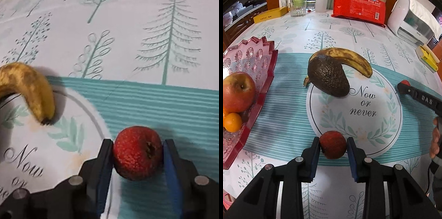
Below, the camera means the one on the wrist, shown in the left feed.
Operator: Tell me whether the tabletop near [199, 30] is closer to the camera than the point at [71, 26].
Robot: yes
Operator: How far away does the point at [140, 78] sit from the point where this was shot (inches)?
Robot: Estimated at 6.6 in.
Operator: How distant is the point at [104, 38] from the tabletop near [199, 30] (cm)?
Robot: About 10.6 cm, straight-line.
